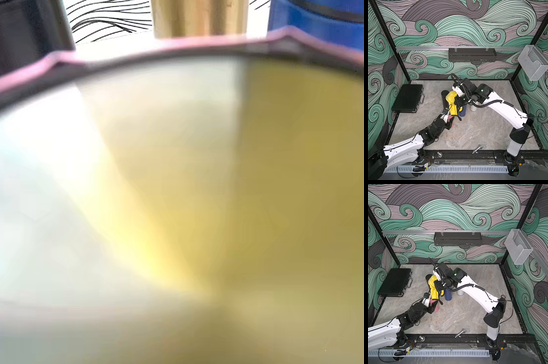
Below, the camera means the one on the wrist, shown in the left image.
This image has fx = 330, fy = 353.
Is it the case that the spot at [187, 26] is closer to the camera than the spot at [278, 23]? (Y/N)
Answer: N
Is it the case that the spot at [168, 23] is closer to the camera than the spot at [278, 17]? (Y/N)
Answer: N
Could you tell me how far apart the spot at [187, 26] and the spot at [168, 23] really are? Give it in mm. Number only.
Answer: 12
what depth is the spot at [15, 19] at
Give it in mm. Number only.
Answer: 124
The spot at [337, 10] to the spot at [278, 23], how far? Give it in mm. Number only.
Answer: 23
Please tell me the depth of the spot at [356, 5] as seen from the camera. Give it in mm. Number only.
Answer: 105
